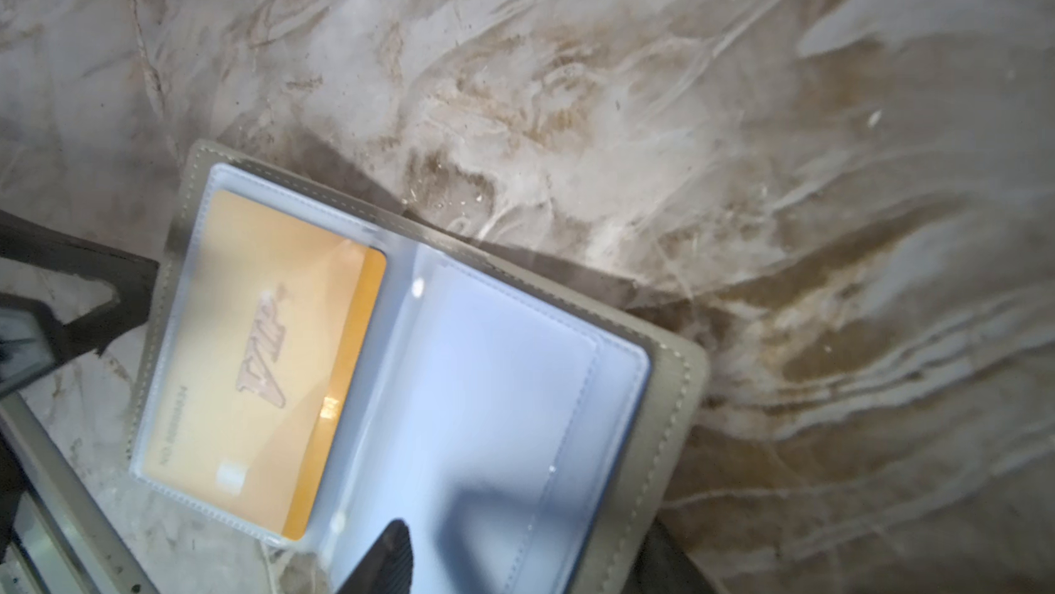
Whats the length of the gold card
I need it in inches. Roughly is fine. 3 in
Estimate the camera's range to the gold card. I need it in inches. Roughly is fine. 5 in
